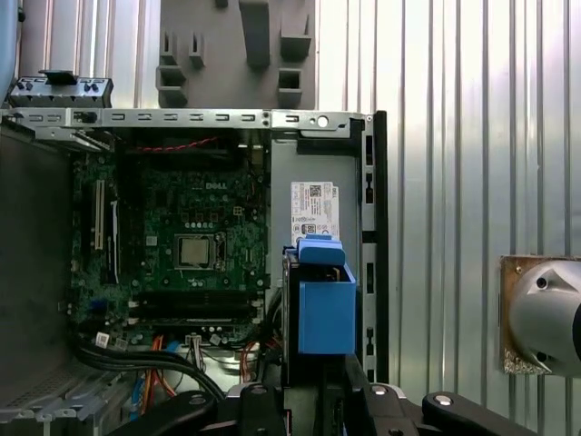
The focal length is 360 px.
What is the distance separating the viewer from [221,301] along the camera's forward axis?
44.6 centimetres

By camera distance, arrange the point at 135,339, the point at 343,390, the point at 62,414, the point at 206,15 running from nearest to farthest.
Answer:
the point at 343,390
the point at 62,414
the point at 135,339
the point at 206,15

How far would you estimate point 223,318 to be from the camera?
1.446 ft

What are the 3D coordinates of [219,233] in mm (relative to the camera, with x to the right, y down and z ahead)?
(-90, 14, 451)

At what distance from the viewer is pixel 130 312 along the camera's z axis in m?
0.431

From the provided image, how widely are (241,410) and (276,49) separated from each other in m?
0.475

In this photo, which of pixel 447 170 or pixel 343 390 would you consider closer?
pixel 343 390

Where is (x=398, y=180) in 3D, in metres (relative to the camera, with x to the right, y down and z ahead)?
(0.146, -0.057, 0.487)

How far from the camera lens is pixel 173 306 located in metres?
0.441

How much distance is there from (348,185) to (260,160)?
15.2 centimetres

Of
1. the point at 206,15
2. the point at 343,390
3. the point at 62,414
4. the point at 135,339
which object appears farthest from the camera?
the point at 206,15

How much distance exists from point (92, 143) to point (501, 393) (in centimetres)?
60.5

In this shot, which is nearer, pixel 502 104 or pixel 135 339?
pixel 135 339

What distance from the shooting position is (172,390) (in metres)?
0.402

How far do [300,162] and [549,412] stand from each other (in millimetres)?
492

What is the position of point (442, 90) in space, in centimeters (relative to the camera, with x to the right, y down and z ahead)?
(21.1, -18.4, 49.6)

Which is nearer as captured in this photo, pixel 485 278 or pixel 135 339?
pixel 135 339

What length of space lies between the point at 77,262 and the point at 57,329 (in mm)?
81

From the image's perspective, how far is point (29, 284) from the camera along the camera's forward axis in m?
0.370

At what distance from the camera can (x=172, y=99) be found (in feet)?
1.500

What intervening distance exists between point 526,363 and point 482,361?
0.055m

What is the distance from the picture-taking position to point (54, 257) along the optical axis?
0.413 m

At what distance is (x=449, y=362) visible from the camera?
1.575ft
